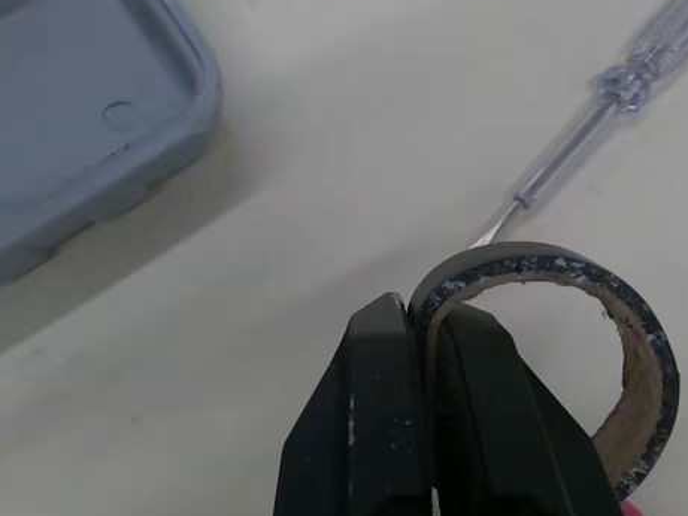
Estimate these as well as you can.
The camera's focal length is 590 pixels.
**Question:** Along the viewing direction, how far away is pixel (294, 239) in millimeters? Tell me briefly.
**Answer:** From the viewpoint of this photo, pixel (294, 239) is 136 mm away.

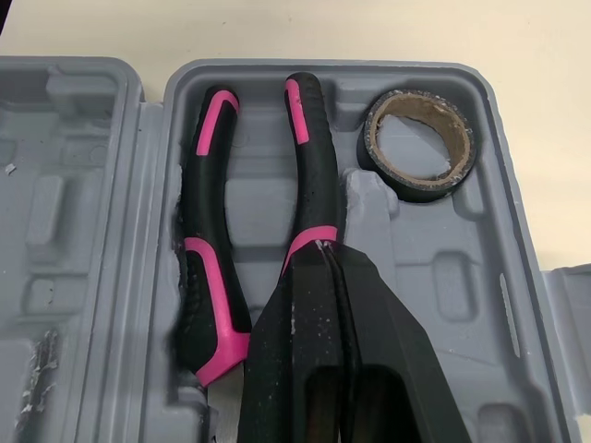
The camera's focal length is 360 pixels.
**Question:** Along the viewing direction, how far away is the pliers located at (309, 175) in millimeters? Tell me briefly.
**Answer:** From the viewpoint of this photo, the pliers located at (309, 175) is 113 mm away.

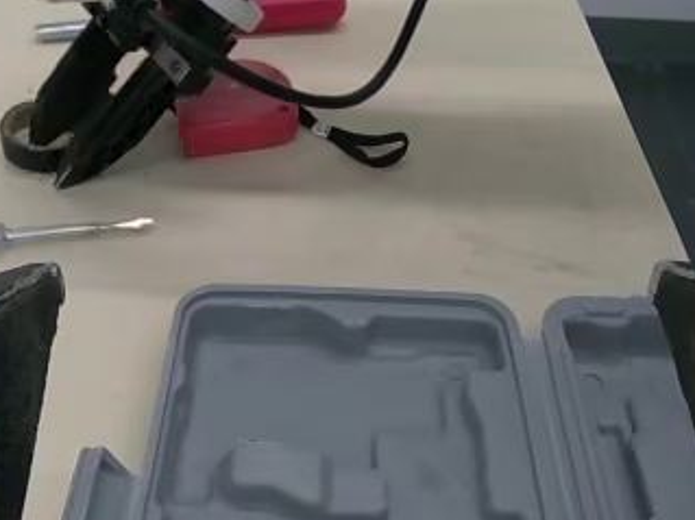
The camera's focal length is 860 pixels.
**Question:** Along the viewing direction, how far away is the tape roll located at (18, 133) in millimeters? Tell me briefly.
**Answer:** From the viewpoint of this photo, the tape roll located at (18, 133) is 395 mm away.

